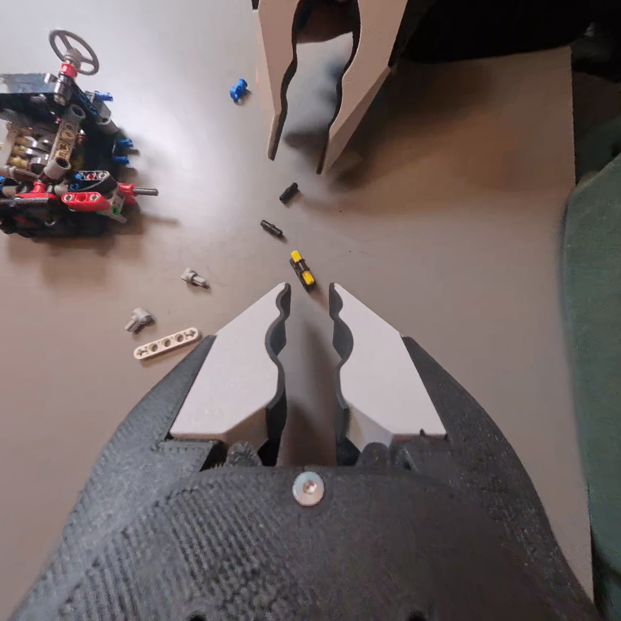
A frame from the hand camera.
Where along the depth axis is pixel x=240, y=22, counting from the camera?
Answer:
Roughly 22.9 centimetres
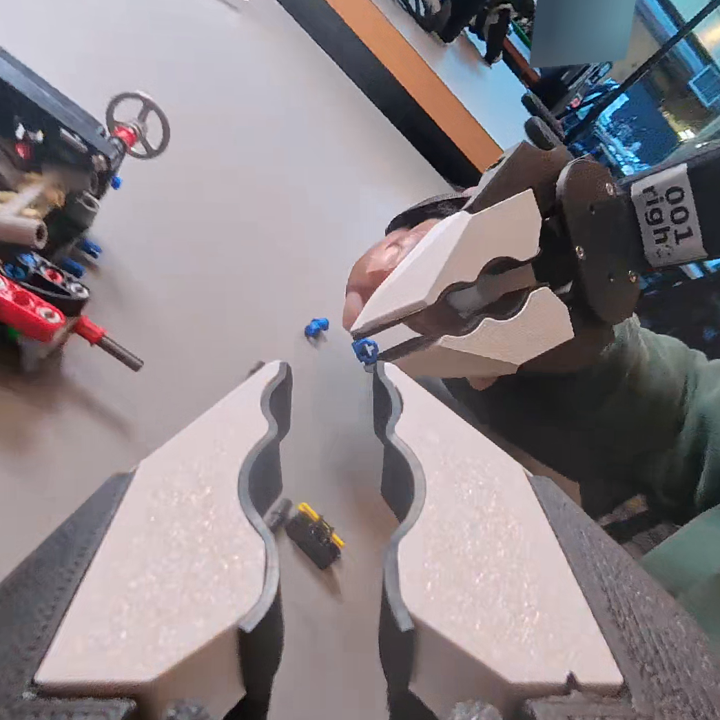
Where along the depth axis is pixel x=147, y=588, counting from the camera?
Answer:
Roughly 7.0 centimetres
